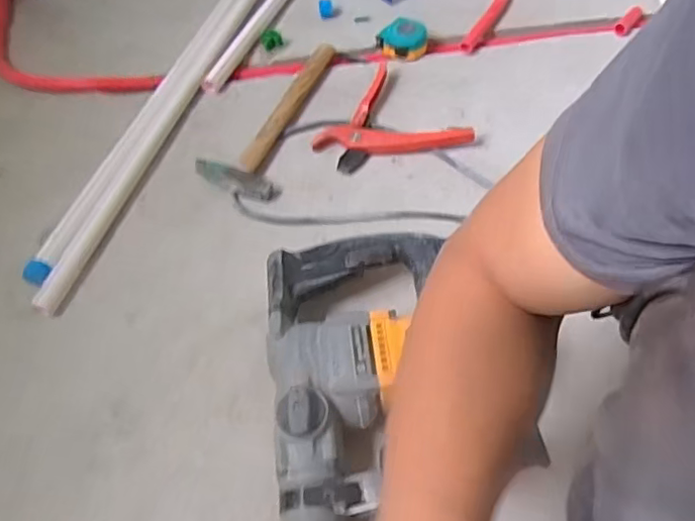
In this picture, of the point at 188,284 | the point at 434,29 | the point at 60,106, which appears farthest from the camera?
the point at 434,29

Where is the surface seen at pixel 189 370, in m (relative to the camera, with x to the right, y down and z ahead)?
(-0.165, 0.115, 0.648)

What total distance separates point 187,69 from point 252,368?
1.744 feet

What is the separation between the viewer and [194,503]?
1.870 feet

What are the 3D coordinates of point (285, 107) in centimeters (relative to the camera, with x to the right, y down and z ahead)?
(-8.8, -21.9, 87.4)

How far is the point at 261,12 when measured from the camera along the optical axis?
1043 millimetres

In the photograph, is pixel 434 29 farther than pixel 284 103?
Yes

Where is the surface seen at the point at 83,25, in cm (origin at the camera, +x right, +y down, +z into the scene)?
(-45.4, -40.5, 107.4)

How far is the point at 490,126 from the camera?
2.750 feet

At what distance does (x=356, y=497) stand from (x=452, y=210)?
0.376m

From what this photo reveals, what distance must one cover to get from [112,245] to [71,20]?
1.746 ft

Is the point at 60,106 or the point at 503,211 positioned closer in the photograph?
the point at 503,211

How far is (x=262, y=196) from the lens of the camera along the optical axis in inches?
30.99

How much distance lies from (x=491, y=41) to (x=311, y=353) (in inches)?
25.57

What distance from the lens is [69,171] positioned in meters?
0.864

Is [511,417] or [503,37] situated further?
[503,37]

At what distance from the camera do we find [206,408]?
0.622m

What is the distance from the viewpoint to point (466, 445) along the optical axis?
0.308m

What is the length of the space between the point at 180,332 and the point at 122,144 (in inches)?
12.78

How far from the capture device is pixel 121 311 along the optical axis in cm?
70.1

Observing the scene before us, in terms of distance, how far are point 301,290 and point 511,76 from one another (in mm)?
497

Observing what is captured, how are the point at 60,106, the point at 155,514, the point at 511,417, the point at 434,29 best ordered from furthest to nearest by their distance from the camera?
the point at 434,29 → the point at 60,106 → the point at 155,514 → the point at 511,417

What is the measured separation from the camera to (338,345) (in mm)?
566
